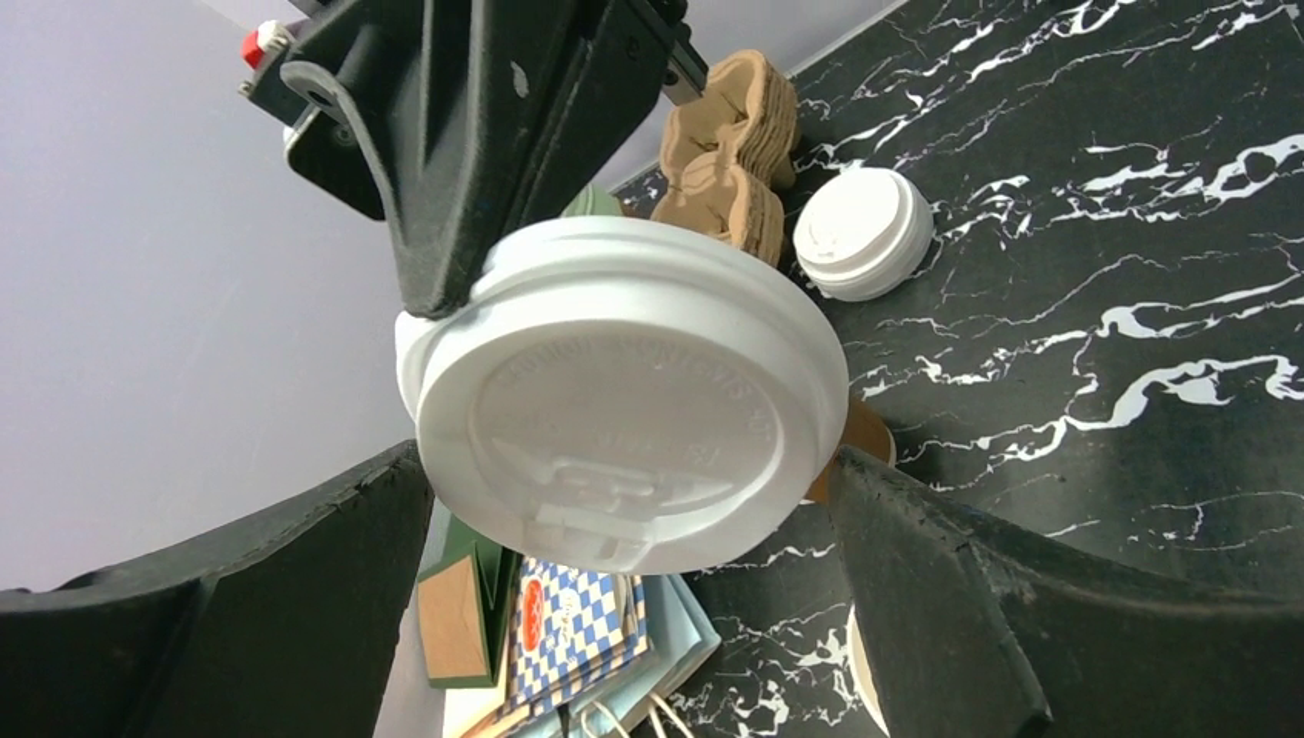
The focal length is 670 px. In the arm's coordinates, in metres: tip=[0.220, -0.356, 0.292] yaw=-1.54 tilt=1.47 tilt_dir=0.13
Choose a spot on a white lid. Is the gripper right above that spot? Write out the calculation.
White lid: pixel (626, 388)
Where the gripper would land: (629, 454)
Gap right in the picture: about 0.027 m
Gap up in the picture: about -0.005 m (measured in the arm's xy plane; from this camera angle, the point appears above the landing spot)
Picture right, in the arm's axes = (cos(yaw), sin(yaw)) = (cos(-1.54), sin(-1.54)) = (0.031, -1.000)
Picture up, in the arm's axes = (-sin(yaw), cos(yaw)) = (1.000, 0.031)
Move = gap right * picture right + gap up * picture up = 0.027 * (0.031, -1.000) + (-0.005) * (1.000, 0.031) = (-0.004, -0.027) m
Target = tip + move = (0.220, -0.356) + (-0.004, -0.027) = (0.216, -0.383) m
Length of the move = sqrt((-0.004)^2 + (-0.027)^2) = 0.027 m
Lined up (within 0.02 m)? 0.027 >= 0.02, so no
